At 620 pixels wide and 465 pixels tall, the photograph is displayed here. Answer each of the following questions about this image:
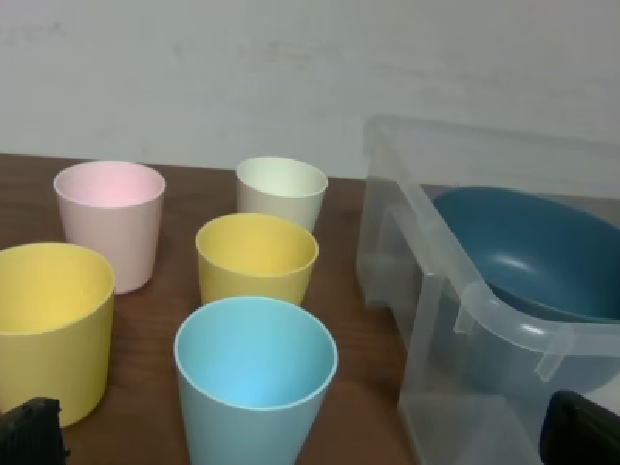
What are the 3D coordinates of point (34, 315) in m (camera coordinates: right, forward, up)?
(-0.163, 0.289, -0.049)

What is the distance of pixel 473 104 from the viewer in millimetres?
612

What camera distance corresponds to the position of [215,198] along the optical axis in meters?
0.543

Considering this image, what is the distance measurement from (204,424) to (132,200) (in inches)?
8.86

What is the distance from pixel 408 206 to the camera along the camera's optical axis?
0.934 feet

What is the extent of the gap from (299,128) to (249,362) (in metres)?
0.374

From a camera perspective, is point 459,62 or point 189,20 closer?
point 189,20

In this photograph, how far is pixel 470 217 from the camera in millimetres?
414

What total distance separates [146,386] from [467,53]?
1.620 feet

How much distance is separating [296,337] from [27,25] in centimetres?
45.1

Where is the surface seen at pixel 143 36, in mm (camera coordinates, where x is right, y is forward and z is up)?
(-175, 519, 204)

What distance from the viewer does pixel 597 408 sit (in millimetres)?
83

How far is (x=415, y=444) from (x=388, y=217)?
150 millimetres

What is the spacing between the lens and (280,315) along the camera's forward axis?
0.264 m

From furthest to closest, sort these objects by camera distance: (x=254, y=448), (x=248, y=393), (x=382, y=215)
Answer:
1. (x=382, y=215)
2. (x=248, y=393)
3. (x=254, y=448)

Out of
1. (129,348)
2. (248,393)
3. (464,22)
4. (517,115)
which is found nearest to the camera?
(248,393)

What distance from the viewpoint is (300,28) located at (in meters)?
0.539

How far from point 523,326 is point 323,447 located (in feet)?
0.496

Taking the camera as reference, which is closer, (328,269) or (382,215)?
(382,215)

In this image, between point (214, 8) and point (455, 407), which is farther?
point (214, 8)

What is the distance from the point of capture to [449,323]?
0.243 meters

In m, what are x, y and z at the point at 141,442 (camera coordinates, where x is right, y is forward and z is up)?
(-0.094, 0.272, -0.117)

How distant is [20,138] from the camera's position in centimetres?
55.2
